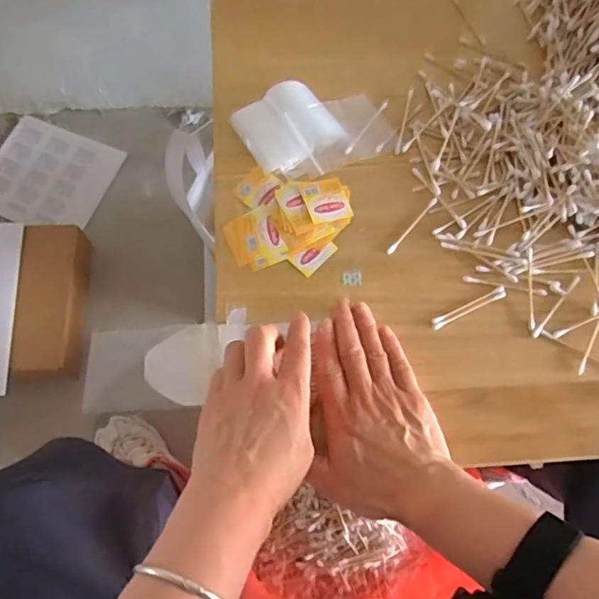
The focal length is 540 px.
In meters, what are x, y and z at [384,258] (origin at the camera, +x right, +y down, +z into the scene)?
(0.075, -0.036, 0.481)

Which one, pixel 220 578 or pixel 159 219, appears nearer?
pixel 220 578

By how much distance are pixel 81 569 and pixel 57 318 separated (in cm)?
59.9

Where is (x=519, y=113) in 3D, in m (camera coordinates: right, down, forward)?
(0.217, -0.183, 0.534)

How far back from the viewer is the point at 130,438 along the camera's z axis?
88.9 centimetres

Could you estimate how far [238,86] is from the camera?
1.750 feet

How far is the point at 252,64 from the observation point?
54.6cm

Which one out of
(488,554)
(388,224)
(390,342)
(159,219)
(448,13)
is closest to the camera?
(488,554)

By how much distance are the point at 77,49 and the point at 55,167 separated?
9.52 inches

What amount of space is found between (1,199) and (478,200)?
1.017 meters

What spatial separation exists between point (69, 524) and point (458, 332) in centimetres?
37.5

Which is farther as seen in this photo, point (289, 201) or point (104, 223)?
point (104, 223)

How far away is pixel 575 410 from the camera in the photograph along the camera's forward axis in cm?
45.1

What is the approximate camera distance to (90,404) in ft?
1.377

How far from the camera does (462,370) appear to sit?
454 millimetres

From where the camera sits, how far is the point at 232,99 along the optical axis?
0.527 meters

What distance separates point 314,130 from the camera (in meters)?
0.504

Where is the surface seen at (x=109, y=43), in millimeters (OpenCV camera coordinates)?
(-382, -514, 1090)

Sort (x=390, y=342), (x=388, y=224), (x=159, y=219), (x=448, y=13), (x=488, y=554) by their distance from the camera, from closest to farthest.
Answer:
(x=488, y=554) → (x=390, y=342) → (x=388, y=224) → (x=448, y=13) → (x=159, y=219)

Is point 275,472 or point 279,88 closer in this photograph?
point 275,472

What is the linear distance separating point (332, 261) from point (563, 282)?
207mm

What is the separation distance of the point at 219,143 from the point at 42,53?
2.709 ft

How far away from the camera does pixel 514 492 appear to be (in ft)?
3.085
